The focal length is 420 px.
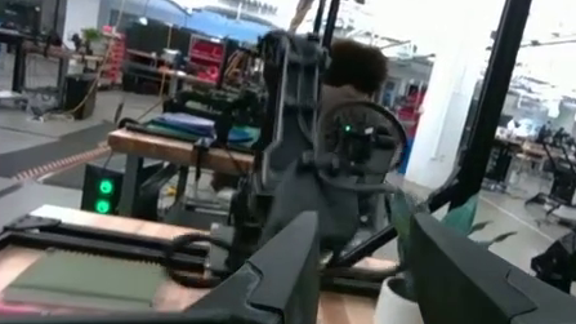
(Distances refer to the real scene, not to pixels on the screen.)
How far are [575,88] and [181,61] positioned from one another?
4694 mm

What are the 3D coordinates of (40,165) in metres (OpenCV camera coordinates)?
(-1.978, 0.031, 3.596)

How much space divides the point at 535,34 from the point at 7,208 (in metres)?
5.302

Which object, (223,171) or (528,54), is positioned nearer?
(223,171)

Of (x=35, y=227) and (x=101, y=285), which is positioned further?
(x=35, y=227)

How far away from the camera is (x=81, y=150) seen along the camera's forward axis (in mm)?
4247

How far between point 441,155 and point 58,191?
379.0 centimetres

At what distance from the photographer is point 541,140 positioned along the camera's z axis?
478.9 cm

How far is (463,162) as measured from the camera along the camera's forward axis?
692 mm

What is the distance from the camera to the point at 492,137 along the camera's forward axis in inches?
26.71

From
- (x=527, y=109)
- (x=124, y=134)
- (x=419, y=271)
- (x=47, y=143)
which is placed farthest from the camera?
(x=527, y=109)

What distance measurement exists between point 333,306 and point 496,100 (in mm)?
438

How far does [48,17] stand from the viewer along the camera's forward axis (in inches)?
201.62

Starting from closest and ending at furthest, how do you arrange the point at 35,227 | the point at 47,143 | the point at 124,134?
the point at 35,227, the point at 124,134, the point at 47,143

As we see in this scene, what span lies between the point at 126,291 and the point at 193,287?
98 millimetres

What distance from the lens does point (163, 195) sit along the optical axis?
2.683m

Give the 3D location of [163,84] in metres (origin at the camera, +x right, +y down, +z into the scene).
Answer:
(-1.510, -0.947, 5.313)

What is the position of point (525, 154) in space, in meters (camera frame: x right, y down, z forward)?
(2.987, -0.097, 4.939)

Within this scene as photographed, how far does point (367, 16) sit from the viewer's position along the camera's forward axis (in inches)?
194.52

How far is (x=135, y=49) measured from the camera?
521.7 cm

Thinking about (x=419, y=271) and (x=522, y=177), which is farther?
(x=522, y=177)

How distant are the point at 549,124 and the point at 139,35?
5047 mm

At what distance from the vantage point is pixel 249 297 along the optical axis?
64 millimetres
